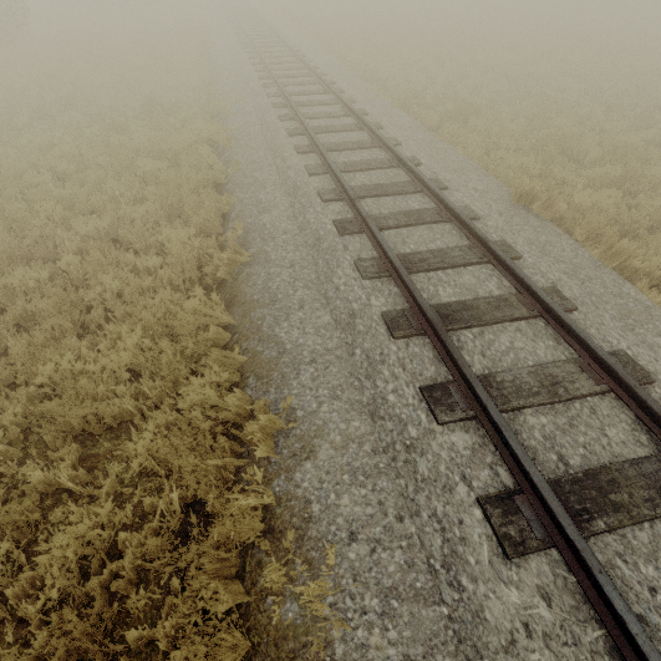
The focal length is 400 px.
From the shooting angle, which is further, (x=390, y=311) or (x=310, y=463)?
(x=390, y=311)

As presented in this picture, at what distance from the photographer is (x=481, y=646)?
9.15 feet

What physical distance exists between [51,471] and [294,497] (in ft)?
8.15

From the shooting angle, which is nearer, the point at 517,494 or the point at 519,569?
the point at 519,569

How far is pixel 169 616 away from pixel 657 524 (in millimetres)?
4036

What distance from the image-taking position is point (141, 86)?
14260mm

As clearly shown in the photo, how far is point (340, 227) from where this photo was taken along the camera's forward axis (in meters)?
6.64

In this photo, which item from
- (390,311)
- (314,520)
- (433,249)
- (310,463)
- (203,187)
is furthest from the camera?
(203,187)

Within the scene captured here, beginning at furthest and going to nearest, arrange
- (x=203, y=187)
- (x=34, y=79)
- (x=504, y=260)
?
(x=34, y=79) → (x=203, y=187) → (x=504, y=260)

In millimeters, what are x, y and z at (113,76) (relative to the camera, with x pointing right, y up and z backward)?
(-8678, 10112, -15558)

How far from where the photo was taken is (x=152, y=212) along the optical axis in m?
7.52

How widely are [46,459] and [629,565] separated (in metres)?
5.55

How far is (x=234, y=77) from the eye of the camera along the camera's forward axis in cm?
1504

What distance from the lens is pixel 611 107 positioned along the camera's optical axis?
1313cm

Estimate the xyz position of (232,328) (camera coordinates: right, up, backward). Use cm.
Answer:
(-142, 3, -562)

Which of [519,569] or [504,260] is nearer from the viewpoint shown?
[519,569]

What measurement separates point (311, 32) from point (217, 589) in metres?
28.1

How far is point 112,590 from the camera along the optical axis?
123 inches

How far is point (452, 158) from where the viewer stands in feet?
31.0

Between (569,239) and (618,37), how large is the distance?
2299 centimetres

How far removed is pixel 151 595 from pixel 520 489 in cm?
332

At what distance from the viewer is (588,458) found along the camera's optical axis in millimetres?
3779
